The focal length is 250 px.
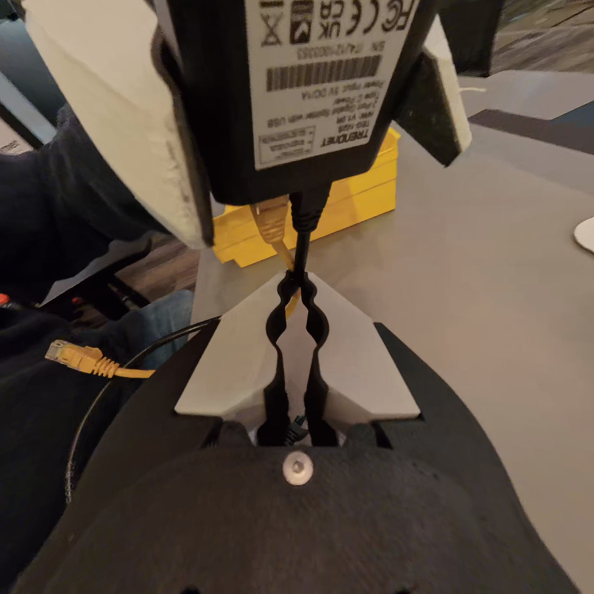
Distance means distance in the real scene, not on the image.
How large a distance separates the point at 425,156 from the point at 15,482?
0.645 m

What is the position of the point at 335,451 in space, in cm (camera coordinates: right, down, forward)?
(0.8, 3.2, 5.2)

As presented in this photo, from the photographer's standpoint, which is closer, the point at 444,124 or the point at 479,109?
the point at 444,124

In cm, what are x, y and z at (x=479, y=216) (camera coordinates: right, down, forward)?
(22.7, -10.0, 31.0)

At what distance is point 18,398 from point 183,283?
1.776 meters

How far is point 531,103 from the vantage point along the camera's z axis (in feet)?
1.405

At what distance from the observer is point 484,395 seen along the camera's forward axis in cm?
19.4

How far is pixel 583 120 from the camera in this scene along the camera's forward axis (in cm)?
35.1

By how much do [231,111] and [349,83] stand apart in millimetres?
26

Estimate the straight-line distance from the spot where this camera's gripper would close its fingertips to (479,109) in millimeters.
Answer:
597

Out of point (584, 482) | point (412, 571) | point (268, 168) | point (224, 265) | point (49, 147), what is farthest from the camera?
point (224, 265)

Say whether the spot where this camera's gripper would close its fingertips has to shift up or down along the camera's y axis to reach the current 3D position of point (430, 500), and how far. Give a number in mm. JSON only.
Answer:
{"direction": "down", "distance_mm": 52}

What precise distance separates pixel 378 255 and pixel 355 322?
262 millimetres

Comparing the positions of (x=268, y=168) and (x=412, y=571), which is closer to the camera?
(x=412, y=571)

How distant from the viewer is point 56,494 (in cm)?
20.6

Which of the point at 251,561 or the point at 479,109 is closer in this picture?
the point at 251,561

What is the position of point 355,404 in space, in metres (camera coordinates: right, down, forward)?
(0.015, 0.028, 0.065)

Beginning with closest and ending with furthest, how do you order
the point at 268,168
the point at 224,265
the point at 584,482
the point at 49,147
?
the point at 268,168
the point at 584,482
the point at 49,147
the point at 224,265

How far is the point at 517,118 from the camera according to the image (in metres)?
0.415

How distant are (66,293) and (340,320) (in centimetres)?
58.0

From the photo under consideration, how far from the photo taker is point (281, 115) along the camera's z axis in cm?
5.0

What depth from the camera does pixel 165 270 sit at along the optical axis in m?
2.113

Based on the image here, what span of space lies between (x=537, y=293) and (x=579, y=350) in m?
0.058

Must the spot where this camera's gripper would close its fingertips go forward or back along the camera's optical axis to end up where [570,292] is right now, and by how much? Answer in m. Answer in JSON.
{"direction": "forward", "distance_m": 0.065}

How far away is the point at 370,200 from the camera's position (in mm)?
361

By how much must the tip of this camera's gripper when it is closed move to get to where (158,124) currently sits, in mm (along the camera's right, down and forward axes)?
(-24, -14, -111)

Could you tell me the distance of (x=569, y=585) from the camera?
0.040 m
